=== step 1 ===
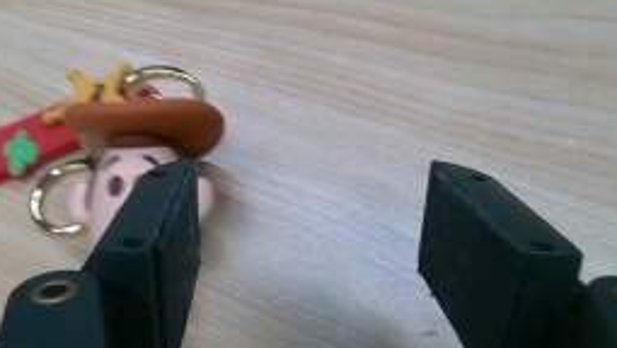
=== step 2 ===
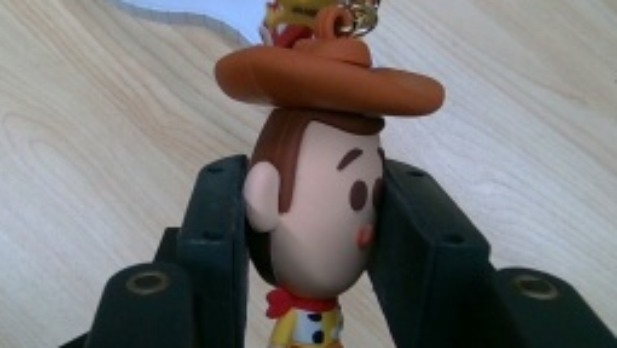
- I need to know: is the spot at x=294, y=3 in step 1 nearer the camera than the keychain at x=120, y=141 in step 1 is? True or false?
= false
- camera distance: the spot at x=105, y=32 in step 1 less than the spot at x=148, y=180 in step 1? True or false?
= false
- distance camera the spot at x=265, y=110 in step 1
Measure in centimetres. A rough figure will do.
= 16
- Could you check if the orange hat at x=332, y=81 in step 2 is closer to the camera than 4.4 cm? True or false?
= false
